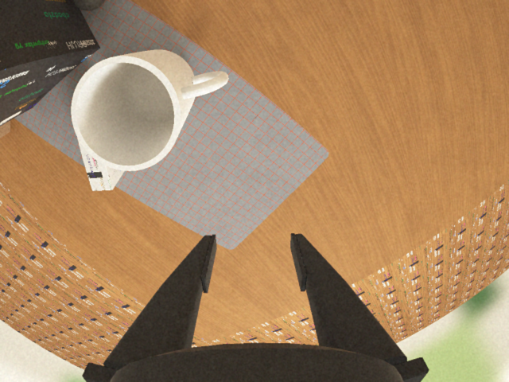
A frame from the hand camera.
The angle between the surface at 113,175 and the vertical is 0 degrees.
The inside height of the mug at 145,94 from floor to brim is 0.11 metres.
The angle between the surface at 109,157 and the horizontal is 89 degrees.
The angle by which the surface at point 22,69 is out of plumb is 0 degrees.
